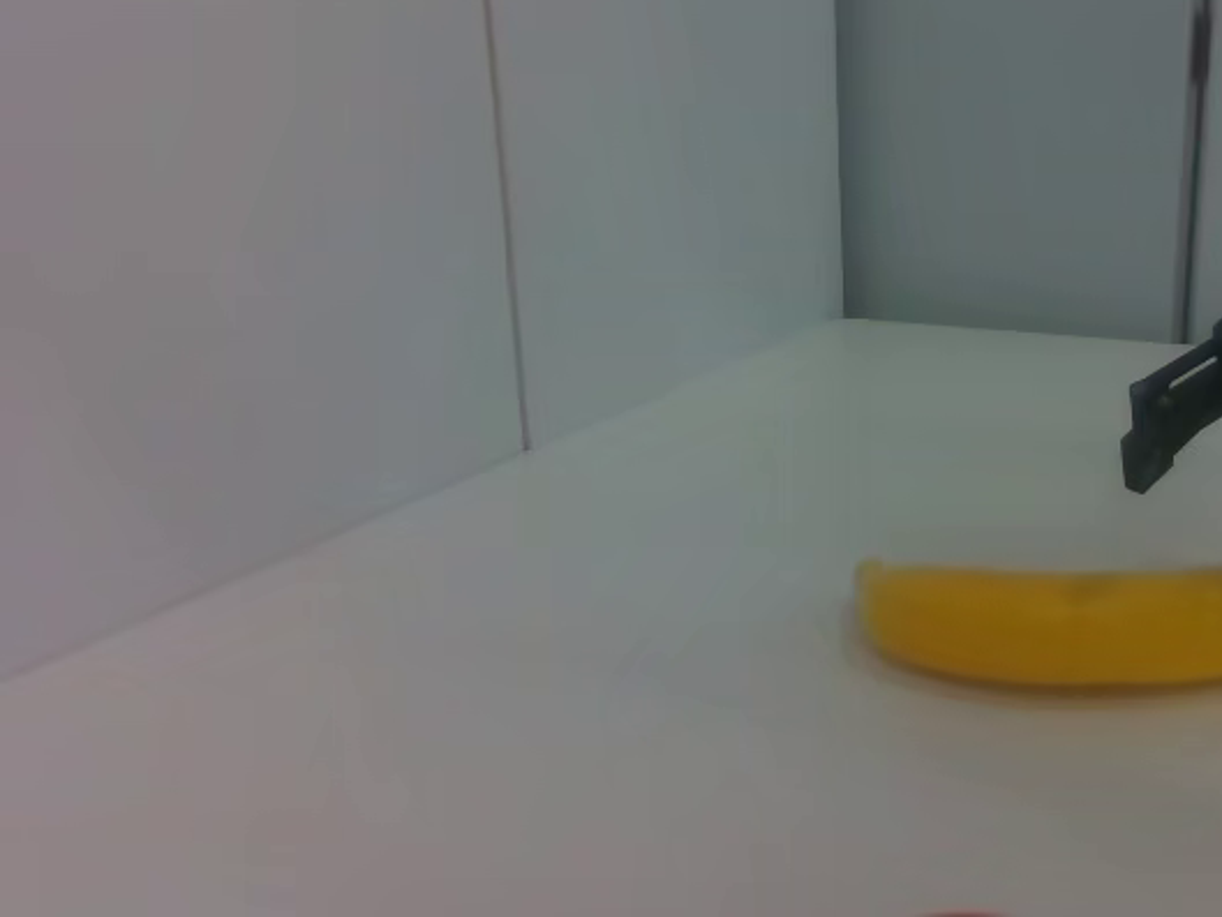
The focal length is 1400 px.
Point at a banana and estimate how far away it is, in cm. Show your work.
Pixel: (1112, 622)
Edge pixels: (1129, 688), (1131, 574)
Apparent size = √((1131 − 1129)² + (688 − 574)²) = 114 px
Physical size ≈ 3.8 cm
Depth = focal length × physical size / apparent size = 1400 × 3.8 / 114 = 46.7 cm
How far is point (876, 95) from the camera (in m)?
1.06
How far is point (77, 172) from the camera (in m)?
0.52
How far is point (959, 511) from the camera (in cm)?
64.9
